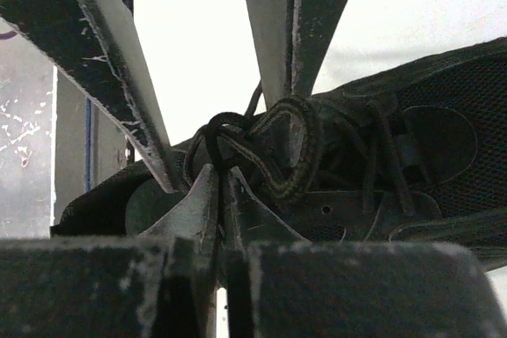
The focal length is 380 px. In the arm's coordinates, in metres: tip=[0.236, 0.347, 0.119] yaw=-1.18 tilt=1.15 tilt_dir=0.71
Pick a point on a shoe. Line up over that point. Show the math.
Shoe: at (440, 149)
Going straight down, the gripper lands at: (220, 172)
Error right in the picture ≈ 0.072 m
Error up in the picture ≈ 0.007 m
Picture right, in the arm's axes = (cos(yaw), sin(yaw)) = (cos(-1.18), sin(-1.18)) = (0.381, -0.925)
Picture up, in the arm's axes = (-sin(yaw), cos(yaw)) = (0.925, 0.381)
Move = error right · picture right + error up · picture up = 0.072 · (0.381, -0.925) + 0.007 · (0.925, 0.381) = (0.034, -0.064) m
Target = tip + move = (0.236, 0.347) + (0.034, -0.064) = (0.270, 0.283) m
Distance to move = √(0.034² + (-0.064)²) = 0.072 m
Lined up before the move (within 0.02 m)? 0.072 ≥ 0.02, so no
